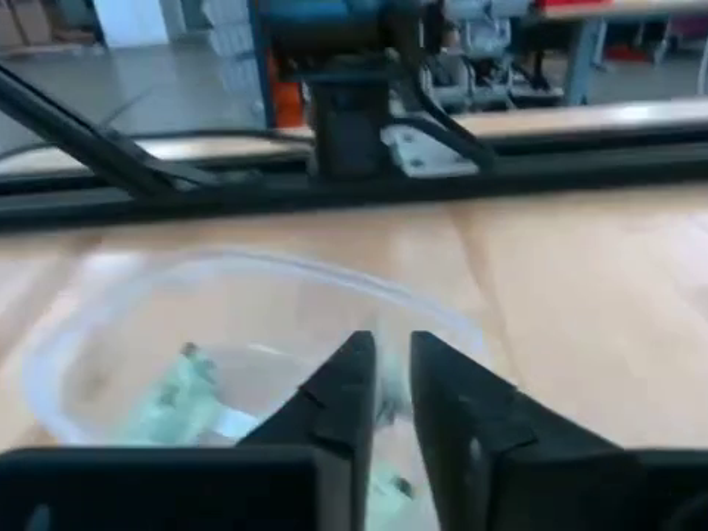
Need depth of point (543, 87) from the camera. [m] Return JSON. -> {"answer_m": 2.707}
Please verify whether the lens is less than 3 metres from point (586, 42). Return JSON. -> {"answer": true}
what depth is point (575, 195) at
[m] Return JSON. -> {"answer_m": 0.323}
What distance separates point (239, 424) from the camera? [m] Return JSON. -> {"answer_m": 0.179}
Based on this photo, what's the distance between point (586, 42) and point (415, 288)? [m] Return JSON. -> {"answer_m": 2.122}
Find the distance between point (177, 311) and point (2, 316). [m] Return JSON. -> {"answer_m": 0.100}
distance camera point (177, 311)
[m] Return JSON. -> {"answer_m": 0.240}
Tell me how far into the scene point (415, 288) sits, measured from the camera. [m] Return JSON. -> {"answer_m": 0.248}
